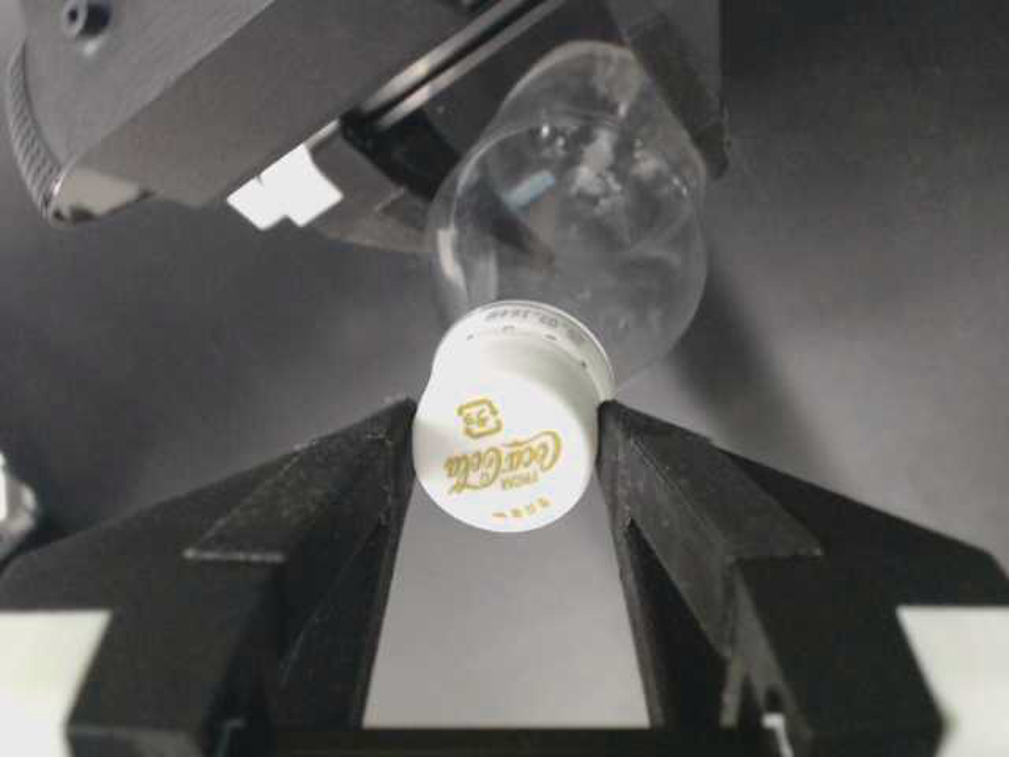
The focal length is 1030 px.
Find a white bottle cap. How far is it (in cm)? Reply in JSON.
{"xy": [508, 417], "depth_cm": 15.9}
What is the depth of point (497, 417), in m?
0.16
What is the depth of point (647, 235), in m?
0.21
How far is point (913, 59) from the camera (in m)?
0.31
